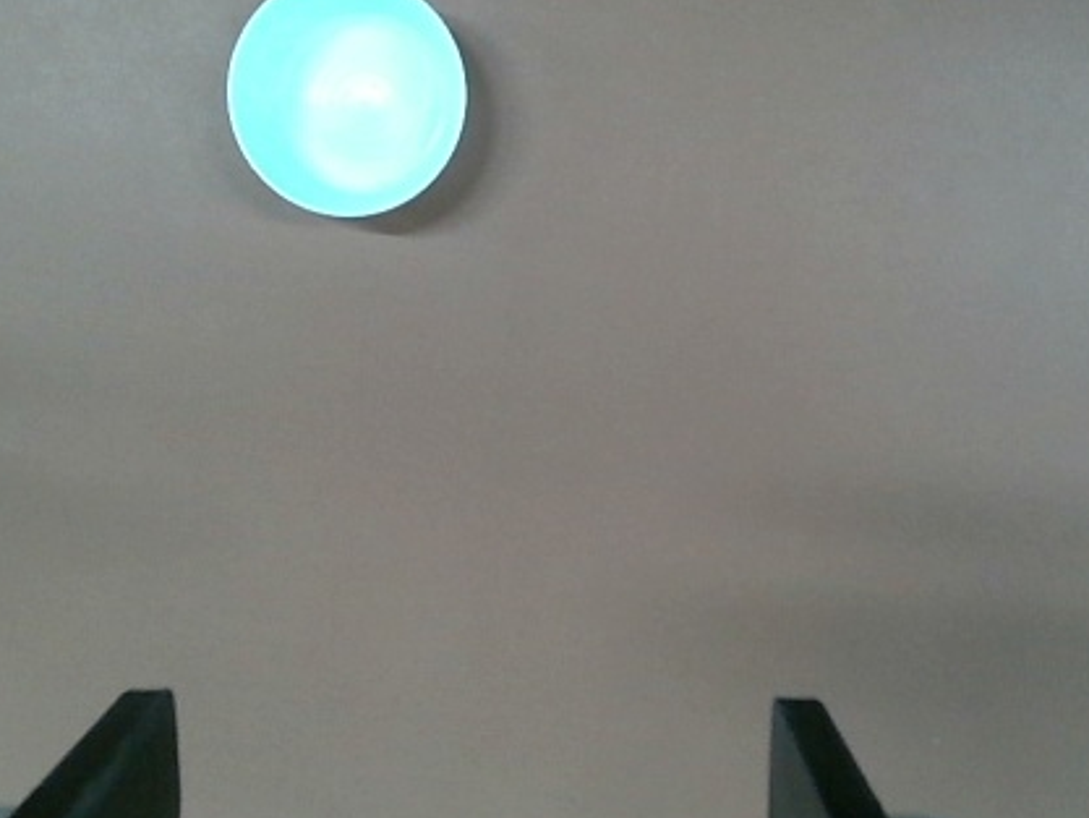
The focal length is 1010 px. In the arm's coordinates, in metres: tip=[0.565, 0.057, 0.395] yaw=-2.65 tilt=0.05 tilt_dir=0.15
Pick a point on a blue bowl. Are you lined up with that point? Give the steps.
Blue bowl: at (348, 79)
Where the gripper would land: (556, 388)
Error right in the picture ≈ -0.108 m
Error up in the picture ≈ 0.168 m
Picture right, in the arm's axes = (cos(yaw), sin(yaw)) = (cos(-2.65), sin(-2.65)) = (-0.882, -0.472)
Picture up, in the arm's axes = (-sin(yaw), cos(yaw)) = (0.472, -0.882)
Move = error right · picture right + error up · picture up = -0.108 · (-0.882, -0.472) + 0.168 · (0.472, -0.882) = (0.175, -0.097) m
New position = tip + move = (0.565, 0.057) + (0.175, -0.097) = (0.740, -0.040) m
Distance to move = √(0.175² + (-0.097)²) = 0.200 m
Lined up (within 0.02 m)? 0.200 ≥ 0.02, so no
